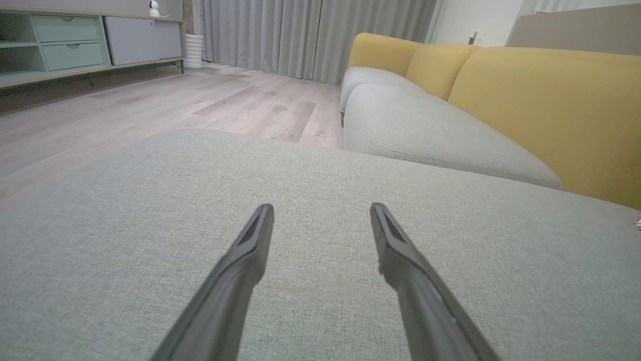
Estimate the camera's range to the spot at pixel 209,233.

about 0.221m

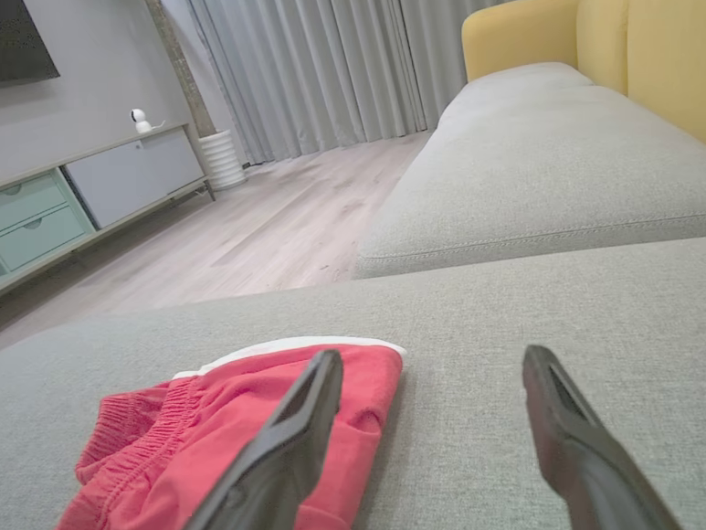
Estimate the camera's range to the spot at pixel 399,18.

about 3.465m

